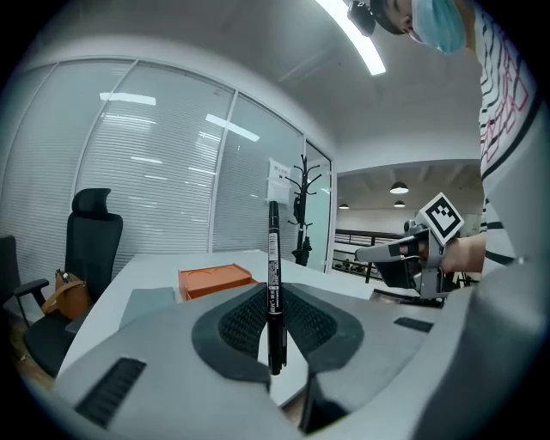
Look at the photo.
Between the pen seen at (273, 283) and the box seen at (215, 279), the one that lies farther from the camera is the box.
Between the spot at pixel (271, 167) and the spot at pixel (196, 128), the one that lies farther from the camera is the spot at pixel (271, 167).
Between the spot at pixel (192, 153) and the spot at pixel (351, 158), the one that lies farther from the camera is the spot at pixel (351, 158).
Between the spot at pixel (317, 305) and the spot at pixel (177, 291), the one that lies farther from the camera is the spot at pixel (177, 291).
